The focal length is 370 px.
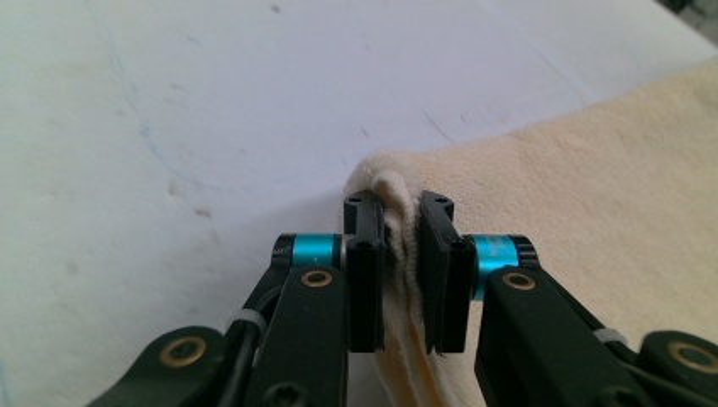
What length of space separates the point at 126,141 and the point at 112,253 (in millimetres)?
47

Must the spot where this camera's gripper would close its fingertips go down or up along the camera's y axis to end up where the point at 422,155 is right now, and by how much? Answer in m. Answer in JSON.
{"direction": "up", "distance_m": 0.030}

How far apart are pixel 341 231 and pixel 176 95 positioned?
94 millimetres

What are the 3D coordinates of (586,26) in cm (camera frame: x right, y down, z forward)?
(21.7, -16.9, 34.8)

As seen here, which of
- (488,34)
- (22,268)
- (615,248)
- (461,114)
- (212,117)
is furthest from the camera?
(488,34)

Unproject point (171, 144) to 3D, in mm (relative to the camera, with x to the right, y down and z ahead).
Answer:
(-74, -23, 145)

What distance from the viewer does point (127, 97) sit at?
15.1cm

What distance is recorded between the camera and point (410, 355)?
95 millimetres

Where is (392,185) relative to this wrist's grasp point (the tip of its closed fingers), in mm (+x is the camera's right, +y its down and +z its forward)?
(1, -13, 7)

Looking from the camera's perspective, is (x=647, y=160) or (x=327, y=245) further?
(x=647, y=160)

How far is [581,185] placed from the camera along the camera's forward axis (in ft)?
0.64

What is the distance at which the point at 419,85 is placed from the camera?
0.21 metres

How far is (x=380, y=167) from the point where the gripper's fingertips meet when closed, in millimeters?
33

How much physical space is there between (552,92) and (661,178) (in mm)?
87

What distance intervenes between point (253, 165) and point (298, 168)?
0.74 inches

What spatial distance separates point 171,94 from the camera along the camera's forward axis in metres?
0.16

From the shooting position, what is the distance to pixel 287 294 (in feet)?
0.22

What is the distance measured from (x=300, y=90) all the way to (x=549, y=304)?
0.504ft

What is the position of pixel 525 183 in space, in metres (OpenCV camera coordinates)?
(0.082, -0.010, 0.181)

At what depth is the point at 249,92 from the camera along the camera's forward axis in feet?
0.57

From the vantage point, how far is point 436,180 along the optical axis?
0.17 metres

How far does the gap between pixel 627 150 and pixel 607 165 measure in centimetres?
2.6

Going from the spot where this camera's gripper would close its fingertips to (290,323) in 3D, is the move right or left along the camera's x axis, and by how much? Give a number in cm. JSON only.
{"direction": "left", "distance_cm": 2.1}

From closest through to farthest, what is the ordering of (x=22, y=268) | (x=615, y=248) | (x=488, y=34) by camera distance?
(x=22, y=268) → (x=615, y=248) → (x=488, y=34)

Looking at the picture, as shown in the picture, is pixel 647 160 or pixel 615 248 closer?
pixel 615 248

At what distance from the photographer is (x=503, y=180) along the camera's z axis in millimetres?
178

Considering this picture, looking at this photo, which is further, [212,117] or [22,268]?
[212,117]
